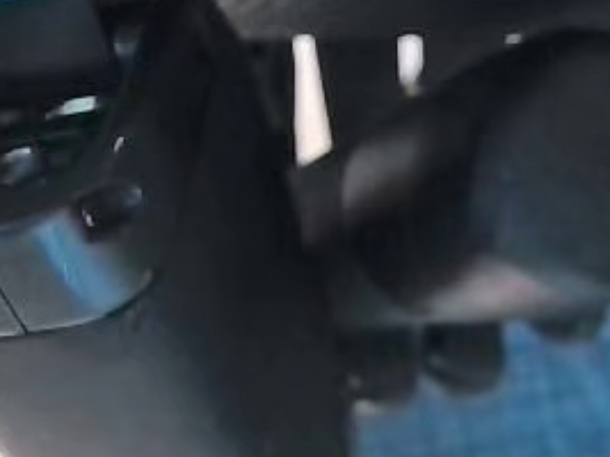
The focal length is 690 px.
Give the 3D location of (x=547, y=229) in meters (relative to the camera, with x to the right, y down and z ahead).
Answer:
(0.025, 0.000, 0.069)

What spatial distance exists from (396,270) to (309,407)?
0.020 metres

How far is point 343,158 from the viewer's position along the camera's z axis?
0.314 ft

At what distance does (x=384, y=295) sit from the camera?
0.288 feet

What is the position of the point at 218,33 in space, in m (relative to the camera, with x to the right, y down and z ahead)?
(-0.008, -0.019, 0.071)

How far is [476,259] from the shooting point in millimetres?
71

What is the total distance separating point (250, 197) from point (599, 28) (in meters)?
0.044

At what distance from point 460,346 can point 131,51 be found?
8.4 centimetres

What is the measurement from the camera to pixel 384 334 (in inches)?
4.23

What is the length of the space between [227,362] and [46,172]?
0.94 inches

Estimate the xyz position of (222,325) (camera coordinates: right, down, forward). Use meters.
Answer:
(-0.008, 0.009, 0.066)

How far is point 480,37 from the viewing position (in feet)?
0.294

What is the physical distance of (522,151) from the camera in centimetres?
6.8

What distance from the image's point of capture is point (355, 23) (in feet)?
0.266

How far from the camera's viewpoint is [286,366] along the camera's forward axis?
79 millimetres

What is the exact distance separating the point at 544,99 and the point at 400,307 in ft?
0.105

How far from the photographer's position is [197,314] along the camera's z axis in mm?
63
